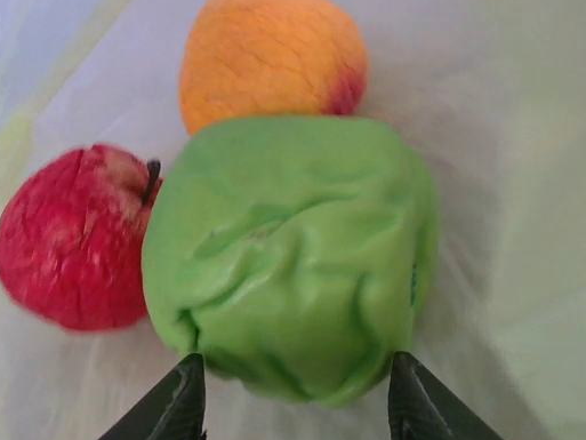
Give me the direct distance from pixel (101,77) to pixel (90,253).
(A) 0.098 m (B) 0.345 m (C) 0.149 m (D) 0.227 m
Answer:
(D) 0.227 m
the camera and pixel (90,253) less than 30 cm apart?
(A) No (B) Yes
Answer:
(B) Yes
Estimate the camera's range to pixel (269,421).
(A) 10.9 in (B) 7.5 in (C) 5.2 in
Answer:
(C) 5.2 in
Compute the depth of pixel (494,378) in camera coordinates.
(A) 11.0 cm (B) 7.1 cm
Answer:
(A) 11.0 cm
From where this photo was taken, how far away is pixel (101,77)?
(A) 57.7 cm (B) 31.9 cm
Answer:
(B) 31.9 cm
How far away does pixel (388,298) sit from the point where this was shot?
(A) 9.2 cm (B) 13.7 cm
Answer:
(A) 9.2 cm
